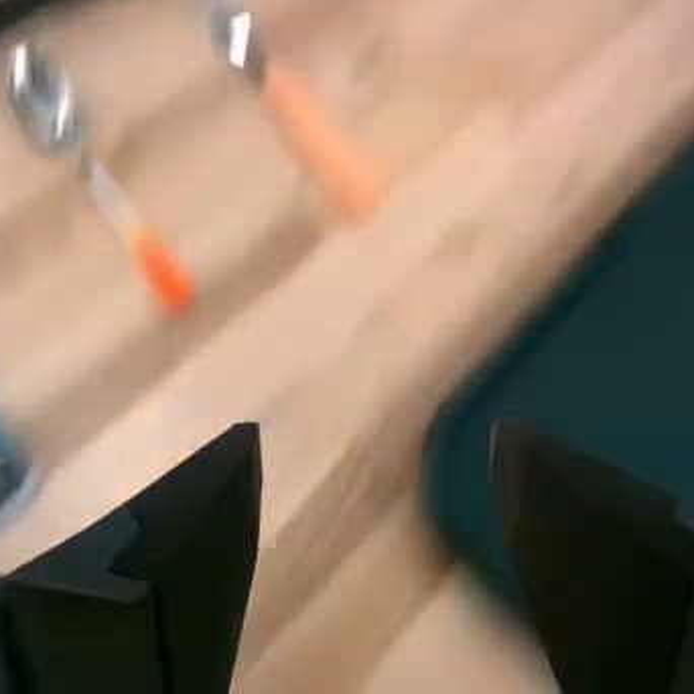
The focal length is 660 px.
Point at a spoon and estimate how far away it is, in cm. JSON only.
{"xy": [45, 98], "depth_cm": 38.8}
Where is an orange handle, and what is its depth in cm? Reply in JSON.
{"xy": [345, 173], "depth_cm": 41.1}
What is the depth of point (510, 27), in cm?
47.8
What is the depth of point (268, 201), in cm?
39.4
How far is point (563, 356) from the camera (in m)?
0.393
